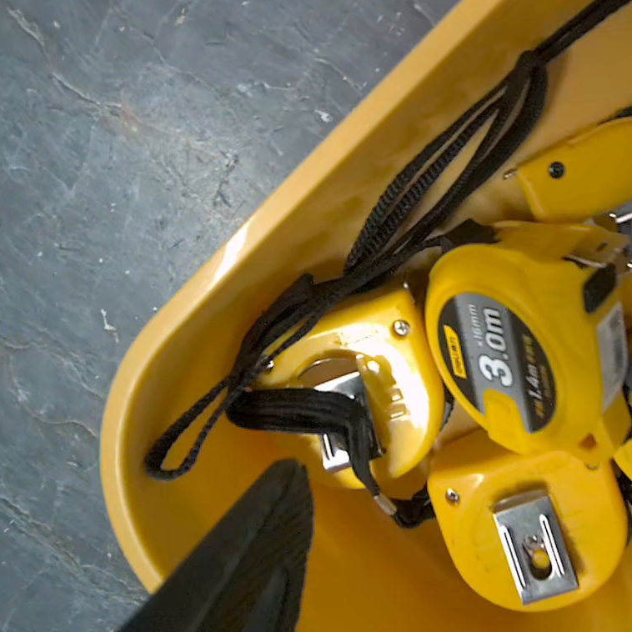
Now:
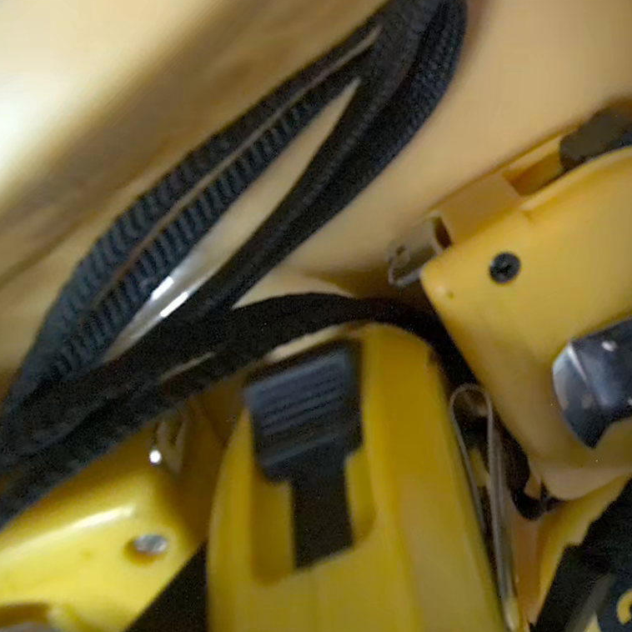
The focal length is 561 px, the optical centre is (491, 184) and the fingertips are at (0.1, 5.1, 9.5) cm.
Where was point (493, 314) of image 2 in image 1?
[551, 196]
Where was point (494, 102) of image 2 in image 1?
[567, 118]
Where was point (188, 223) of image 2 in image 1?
[423, 180]
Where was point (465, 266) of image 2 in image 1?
[536, 168]
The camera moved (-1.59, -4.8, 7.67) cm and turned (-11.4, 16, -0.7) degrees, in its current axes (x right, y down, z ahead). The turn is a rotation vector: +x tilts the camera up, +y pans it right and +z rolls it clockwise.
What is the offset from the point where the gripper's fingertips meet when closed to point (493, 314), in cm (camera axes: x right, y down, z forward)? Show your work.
Match in image 1: (551, 196)
Lens distortion: small
With the camera's turn undone = (551, 196) rotated by (11.4, -16, 0.7) degrees = (393, 82)
Disparity in y = 82 − 314 = -232 px
Pixels from centre = 82 − 184 = -102 px
Depth = (focal length × move down − pixels from centre × move ahead) ÷ disparity = (561 × (-4.8) − (-102) × 7.67) ÷ (-232) = (-2692.8 − (-782.34)) ÷ (-232) = -1910.46 ÷ (-232) = 8.2 cm
Right of the camera = (x − centre x) × depth ÷ focal length = (493 − 491) × 8.2 ÷ 561 = 0.0 cm
Down from the camera = (y − centre y) × depth ÷ focal length = (314 − 184) × 8.2 ÷ 561 = 1.9 cm
From the fingertips = (right, down, depth) − fingertips = (0.0, 1.9, 8.2) − (0.1, 5.1, 9.5) = (-0.1, -3.2, -1.3) cm
Between the fingers? no
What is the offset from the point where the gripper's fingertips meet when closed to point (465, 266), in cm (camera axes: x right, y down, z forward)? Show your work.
Match in image 1: (536, 168)
Lens distortion: small
With the camera's turn undone = (536, 168) rotated by (11.4, -16, 0.7) degrees = (377, 52)
Disparity in y = 52 − 266 = -214 px
Pixels from centre = 52 − 184 = -132 px
Depth = (focal length × move down − pixels from centre × move ahead) ÷ disparity = (561 × (-4.8) − (-132) × 7.67) ÷ (-214) = (-2692.8 − (-1012.44)) ÷ (-214) = -1680.36 ÷ (-214) = 7.9 cm
Right of the camera = (x − centre x) × depth ÷ focal length = (465 − 491) × 7.9 ÷ 561 = -0.4 cm
Down from the camera = (y − centre y) × depth ÷ focal length = (266 − 184) × 7.9 ÷ 561 = 1.2 cm
From the fingertips = (right, down, depth) − fingertips = (-0.4, 1.2, 7.9) − (0.1, 5.1, 9.5) = (-0.5, -3.9, -1.6) cm
Between the fingers? no
